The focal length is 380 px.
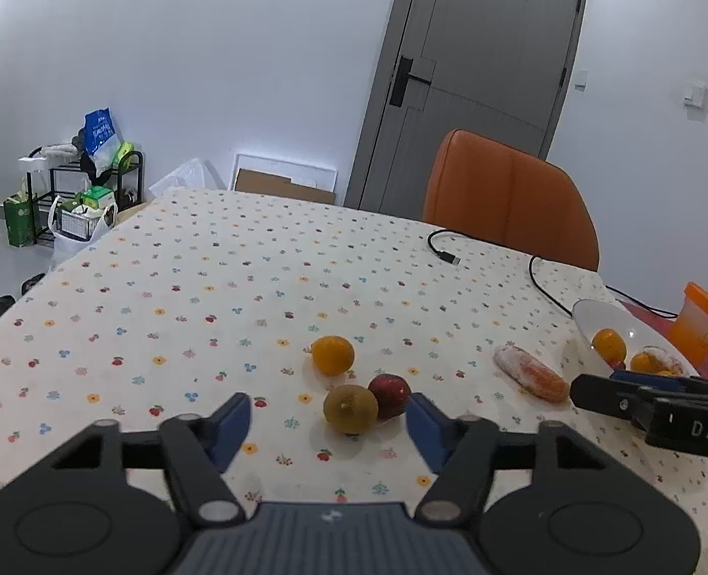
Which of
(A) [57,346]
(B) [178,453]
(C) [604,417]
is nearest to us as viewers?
(B) [178,453]

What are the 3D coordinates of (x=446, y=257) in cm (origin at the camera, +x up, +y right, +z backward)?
(3.7, 11.0, -44.4)

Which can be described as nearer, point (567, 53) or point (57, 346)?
point (57, 346)

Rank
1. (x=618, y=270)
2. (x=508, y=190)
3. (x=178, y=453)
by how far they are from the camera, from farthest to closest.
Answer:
1. (x=618, y=270)
2. (x=508, y=190)
3. (x=178, y=453)

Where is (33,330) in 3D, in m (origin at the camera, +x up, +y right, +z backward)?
(-0.024, -0.208, -0.182)

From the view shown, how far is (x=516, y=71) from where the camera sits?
142.8 centimetres

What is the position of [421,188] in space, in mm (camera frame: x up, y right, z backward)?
(458, 310, -1695)

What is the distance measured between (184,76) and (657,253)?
1949 mm

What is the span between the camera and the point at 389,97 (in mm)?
1496

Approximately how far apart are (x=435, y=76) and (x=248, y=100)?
816mm

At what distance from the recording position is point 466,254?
1.566 feet

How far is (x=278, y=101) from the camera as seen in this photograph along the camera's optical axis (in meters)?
1.50

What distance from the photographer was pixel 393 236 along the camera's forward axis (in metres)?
0.47

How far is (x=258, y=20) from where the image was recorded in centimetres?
130.2

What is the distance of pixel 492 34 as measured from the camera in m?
1.35

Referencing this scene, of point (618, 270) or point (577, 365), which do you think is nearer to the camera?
point (577, 365)

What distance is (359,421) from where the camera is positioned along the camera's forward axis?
18.3cm

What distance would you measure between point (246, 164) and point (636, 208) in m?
1.58

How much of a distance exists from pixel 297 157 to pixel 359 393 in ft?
5.23

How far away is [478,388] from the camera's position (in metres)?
0.25

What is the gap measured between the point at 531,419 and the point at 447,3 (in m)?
1.72

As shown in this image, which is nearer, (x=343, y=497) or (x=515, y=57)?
(x=343, y=497)

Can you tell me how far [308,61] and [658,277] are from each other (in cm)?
154.4
